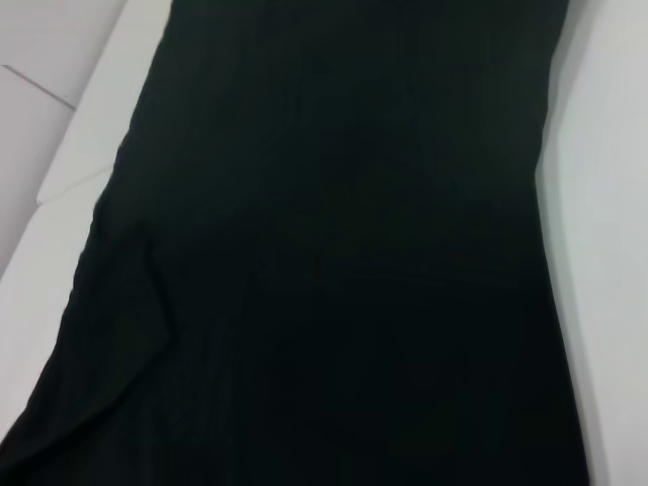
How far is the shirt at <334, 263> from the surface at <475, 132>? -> The straight-line distance between the shirt at <334, 263> and the surface at <475, 132> is 10.2 cm.
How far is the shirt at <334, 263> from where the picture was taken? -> Relative to the camera, the shirt at <334, 263> sits at a depth of 34.0 cm.
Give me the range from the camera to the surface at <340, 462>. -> The distance from the camera to the surface at <340, 462> is 27.9 cm.
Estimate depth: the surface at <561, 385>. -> The camera depth at the surface at <561, 385> is 23.0 cm.
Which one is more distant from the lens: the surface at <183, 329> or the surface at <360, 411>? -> Out of the surface at <183, 329> and the surface at <360, 411>, the one further from the camera is the surface at <183, 329>.
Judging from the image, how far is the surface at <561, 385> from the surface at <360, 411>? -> distance from the surface at <561, 385> to the surface at <360, 411> is roughly 9.3 cm
